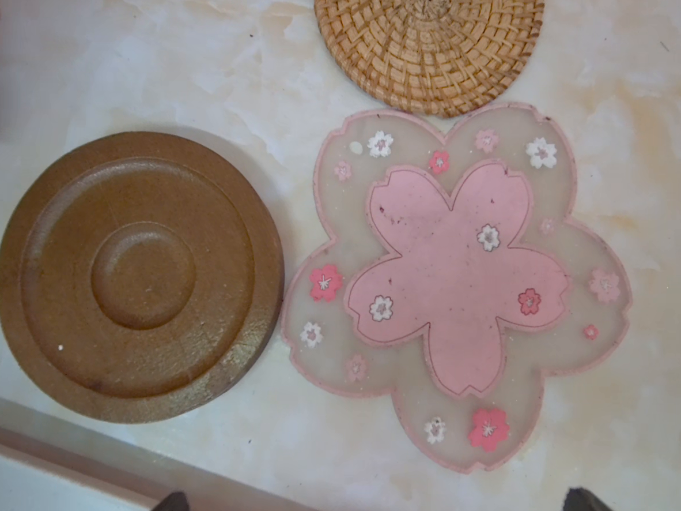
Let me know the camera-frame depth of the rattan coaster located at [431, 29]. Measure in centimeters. Approx. 18.0 centimeters.
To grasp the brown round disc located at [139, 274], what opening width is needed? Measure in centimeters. Approx. 11.1 centimeters.
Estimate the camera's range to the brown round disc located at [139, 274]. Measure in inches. Approx. 6.3 inches.
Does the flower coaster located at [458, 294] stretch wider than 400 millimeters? No.
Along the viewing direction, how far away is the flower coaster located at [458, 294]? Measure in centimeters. Approx. 17.3 centimeters.
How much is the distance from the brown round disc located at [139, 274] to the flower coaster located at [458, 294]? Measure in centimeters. Approx. 13.6 centimeters.
